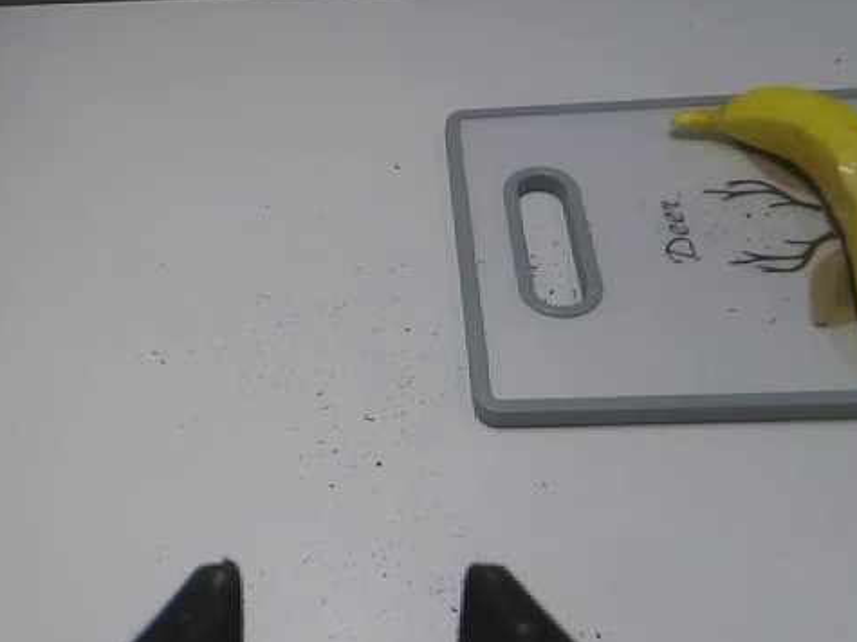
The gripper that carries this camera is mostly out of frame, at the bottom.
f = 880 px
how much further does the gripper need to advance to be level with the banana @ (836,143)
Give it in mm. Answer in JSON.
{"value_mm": 358}
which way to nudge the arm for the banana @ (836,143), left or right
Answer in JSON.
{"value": "right"}
